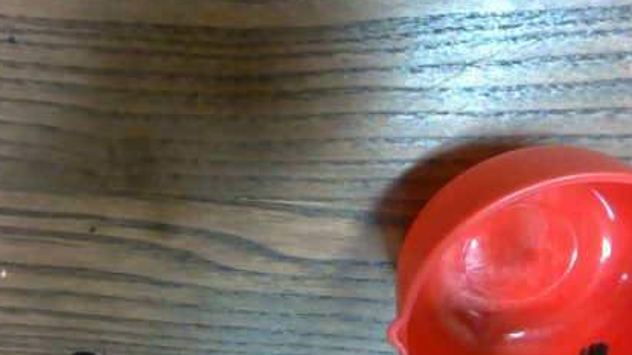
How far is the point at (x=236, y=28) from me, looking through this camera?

11.1cm

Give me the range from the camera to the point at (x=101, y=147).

11.9cm

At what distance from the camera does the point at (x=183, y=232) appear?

12.3cm

